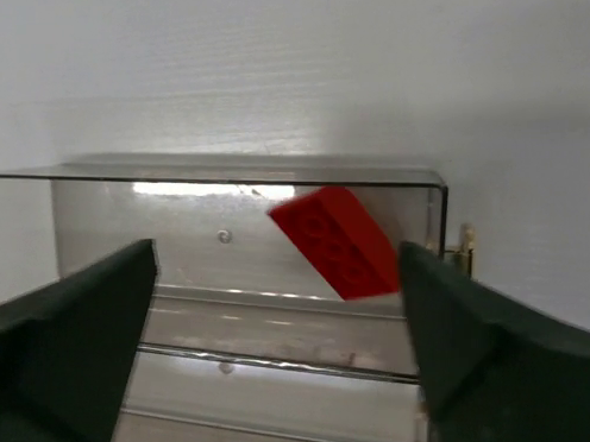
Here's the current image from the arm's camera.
I want to know how far the surface at (365, 52) is from the surface at (362, 271). [millimeters] Roughly is fine. Reply in plain English.
Answer: The distance is about 105 mm.
how far away is the surface at (45, 2) from the camera in this shot
[millimeters] Roughly is fine. Reply in plain English.
Answer: Somewhere near 256 mm.
For my depth test, please say which of the surface at (70, 408) and the surface at (362, 271) is the farther object. Reply in plain English.
Answer: My answer is the surface at (362, 271).
Along the viewing direction, how far away is the surface at (214, 225) (millimeters)? Roughly is fine. Reply in plain English.
Answer: I'd estimate 259 mm.
Camera distance of the surface at (403, 162) (millimeters)? Roughly is fine. Reply in plain English.
Answer: The surface at (403, 162) sits about 229 mm away.
Report the depth value at the surface at (394, 169). [millimeters] Roughly is fine. Reply in plain English.
Answer: Approximately 231 mm.
Report the depth value at the surface at (365, 52). [millimeters] Roughly is fine. Reply in plain English.
Answer: Approximately 223 mm.
How far from the surface at (45, 2) is the surface at (214, 225) (millimeters)? Roughly is fine. Reply in plain English.
Answer: The distance is about 160 mm.
